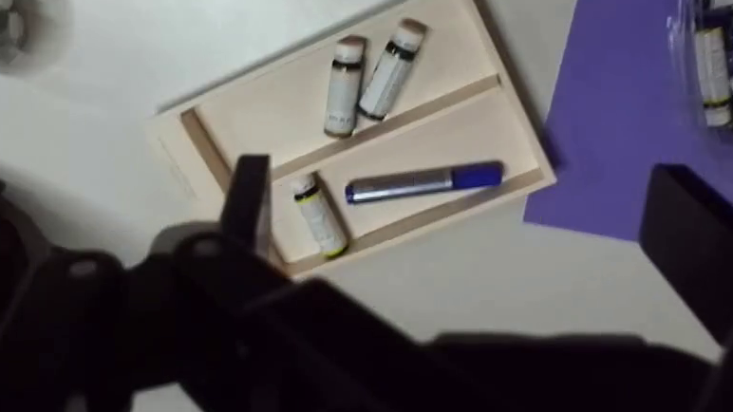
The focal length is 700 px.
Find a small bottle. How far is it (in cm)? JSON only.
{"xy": [392, 67], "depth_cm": 53.2}
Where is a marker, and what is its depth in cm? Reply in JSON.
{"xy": [464, 177], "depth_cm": 55.9}
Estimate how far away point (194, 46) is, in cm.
57.3
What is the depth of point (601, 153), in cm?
55.8
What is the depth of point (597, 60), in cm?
53.5
